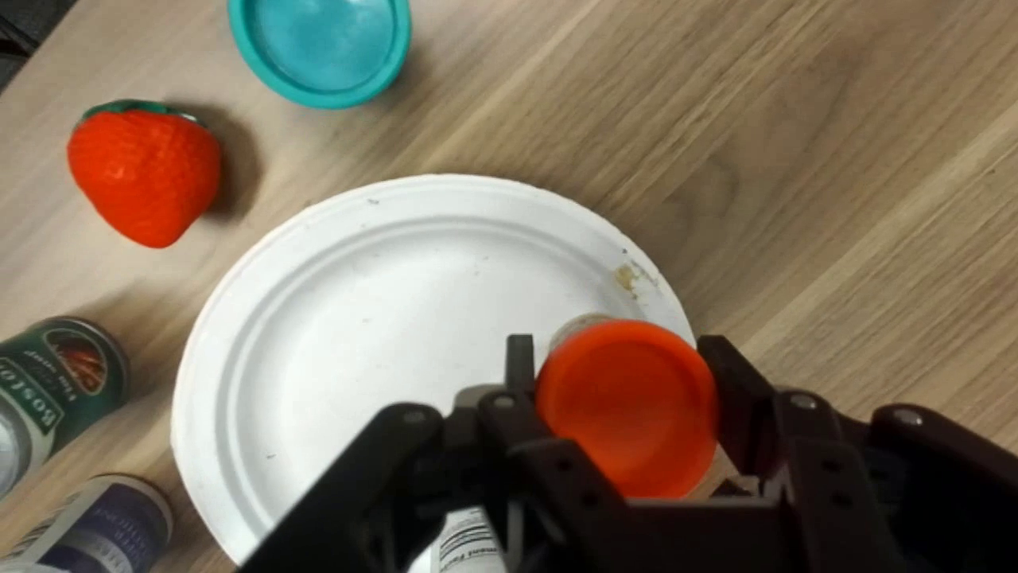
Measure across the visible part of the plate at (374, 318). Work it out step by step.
Actual span ≈ 19.2 cm
Edges: (170, 434), (611, 223)
Span in pixels = √((611 − 170)² + (434 − 223)²) = 489 px
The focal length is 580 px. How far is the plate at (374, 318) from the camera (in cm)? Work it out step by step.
Depth = focal length × actual span / span in pixels = 580 × 19.2 / 489 = 22.8 cm
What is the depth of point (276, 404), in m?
0.251
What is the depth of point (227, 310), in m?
0.220
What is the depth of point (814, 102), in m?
0.241
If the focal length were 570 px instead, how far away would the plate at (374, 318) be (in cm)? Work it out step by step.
Depth = focal length × actual span / span in pixels = 570 × 19.2 / 489 = 22.4 cm
